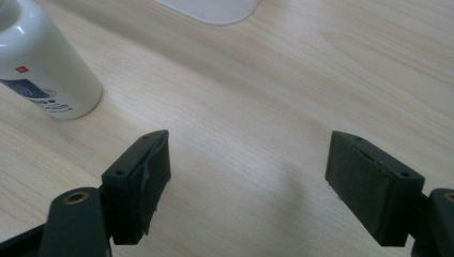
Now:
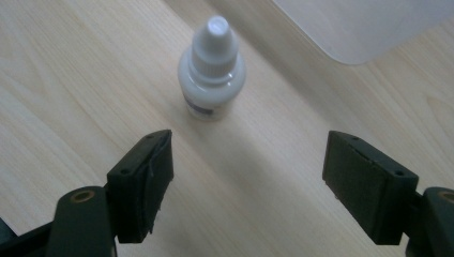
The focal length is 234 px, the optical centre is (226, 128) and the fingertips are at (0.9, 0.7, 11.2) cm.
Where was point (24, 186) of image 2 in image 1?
out of view
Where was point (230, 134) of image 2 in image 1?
[105, 125]
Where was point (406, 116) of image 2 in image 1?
[307, 55]
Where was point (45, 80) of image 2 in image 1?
out of view
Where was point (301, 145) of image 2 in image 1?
[195, 114]
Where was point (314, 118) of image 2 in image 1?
[203, 83]
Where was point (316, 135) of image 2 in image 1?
[210, 99]
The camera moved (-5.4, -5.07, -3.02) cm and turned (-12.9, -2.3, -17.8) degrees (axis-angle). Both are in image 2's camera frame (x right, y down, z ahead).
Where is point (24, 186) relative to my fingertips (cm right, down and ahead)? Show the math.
Match in image 1: out of view, so can't triangulate
Estimated depth ≈ 13.4 cm
Right of the camera ≈ -11.7 cm
Down from the camera ≈ 3.4 cm
From the fingertips = (right, down, depth) - fingertips = (-11.7, 3.4, 13.4) - (0.9, 0.7, 11.2) = (-12.6, 2.7, 2.2) cm
Is that point where the fingertips would close? no
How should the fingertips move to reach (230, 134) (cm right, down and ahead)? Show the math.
Match in image 1: (105, 125)
Lens distortion: small
Without the rotation = (105, 125) rotated by (12.9, 2.3, 17.8) degrees = (126, 36)
Shift in x = 126 - 230 = -104 px
Pixels from centre = 126 - 226 = -100 px
Depth = (focal length × move right - pixels from centre × move ahead) / shift = (234 × (-5.4) - (-100) × (-3.02)) / (-104) = (-1263.6 - 302) / (-104) = -1565.6 / (-104) = 15.1 cm
Right of the camera = (x - centre x) × depth / focal length = (230 - 226) × 15.1 / 234 = 0.3 cm
Down from the camera = (y - centre y) × depth / focal length = (134 - 128) × 15.1 / 234 = 0.4 cm
From the fingertips = (right, down, depth) - fingertips = (0.3, 0.4, 15.1) - (0.9, 0.7, 11.2) = (-0.6, -0.3, 3.9) cm
Is that point where the fingertips would close? no
